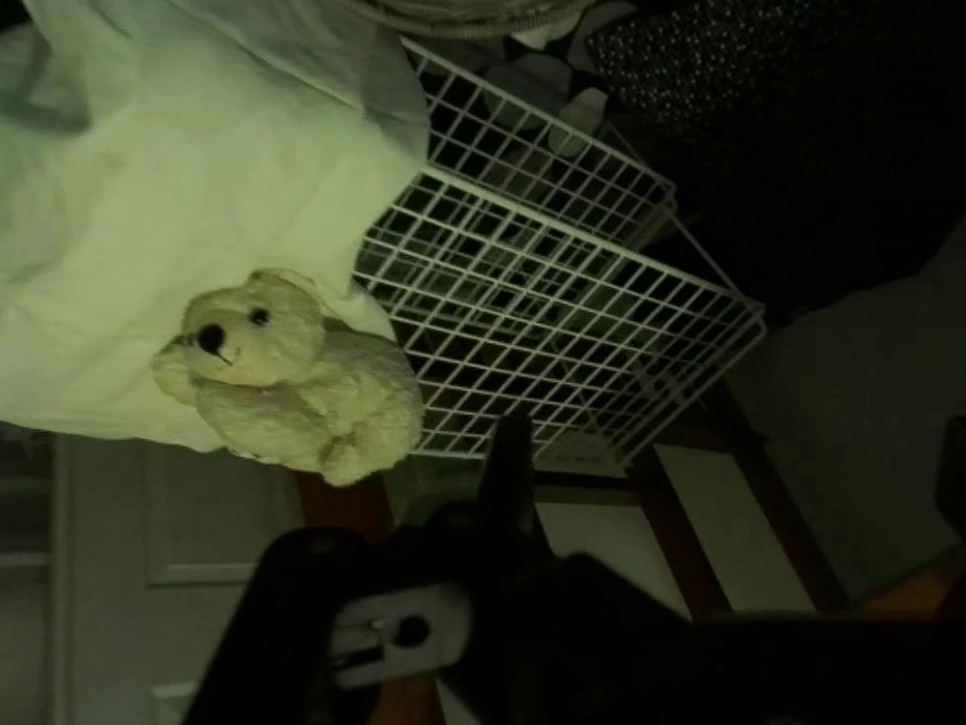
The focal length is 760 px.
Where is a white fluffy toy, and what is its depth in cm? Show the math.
Pixel: (300, 386)
Edge pixels: (188, 304), (398, 460)
Size in pixels = √((398 - 188)² + (460 - 304)²) = 262 px
Physical size ≈ 16.0 cm
Distance from the camera = focal length × physical size / size in pixels = 760 × 16.0 / 262 = 46.4 cm
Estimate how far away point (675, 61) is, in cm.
78.9
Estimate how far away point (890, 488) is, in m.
1.36
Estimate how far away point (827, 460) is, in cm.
145.2
